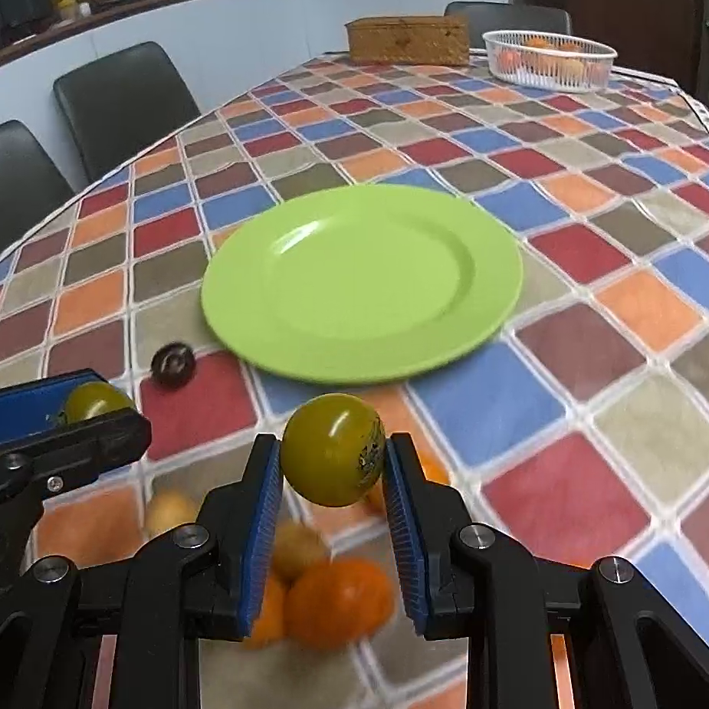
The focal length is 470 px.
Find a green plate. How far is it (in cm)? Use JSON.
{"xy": [352, 284], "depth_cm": 32.6}
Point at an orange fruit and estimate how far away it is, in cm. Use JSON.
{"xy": [339, 602], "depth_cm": 14.3}
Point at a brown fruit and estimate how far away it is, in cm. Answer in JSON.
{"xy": [301, 547], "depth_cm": 17.3}
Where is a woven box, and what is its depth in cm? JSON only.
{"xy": [378, 38], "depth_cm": 86.1}
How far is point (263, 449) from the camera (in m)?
0.11
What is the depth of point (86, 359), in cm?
31.0
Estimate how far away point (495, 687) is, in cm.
4.5
